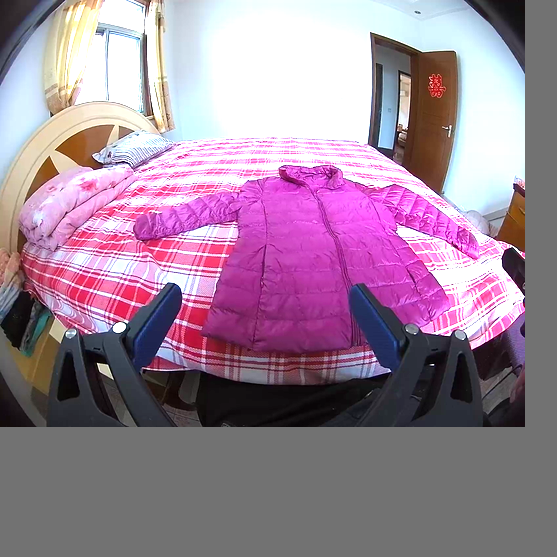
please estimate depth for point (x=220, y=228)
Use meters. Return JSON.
{"estimate_m": 0.482}
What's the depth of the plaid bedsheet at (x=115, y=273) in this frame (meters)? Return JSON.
{"estimate_m": 0.339}
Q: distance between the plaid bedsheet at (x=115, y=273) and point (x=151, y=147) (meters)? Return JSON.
{"estimate_m": 1.131}
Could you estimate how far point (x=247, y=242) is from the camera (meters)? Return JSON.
{"estimate_m": 0.412}
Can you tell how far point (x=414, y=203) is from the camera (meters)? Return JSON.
{"estimate_m": 0.468}
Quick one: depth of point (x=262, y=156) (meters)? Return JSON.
{"estimate_m": 1.003}
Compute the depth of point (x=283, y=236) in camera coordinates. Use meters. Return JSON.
{"estimate_m": 0.419}
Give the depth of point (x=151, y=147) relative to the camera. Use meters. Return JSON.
{"estimate_m": 1.158}
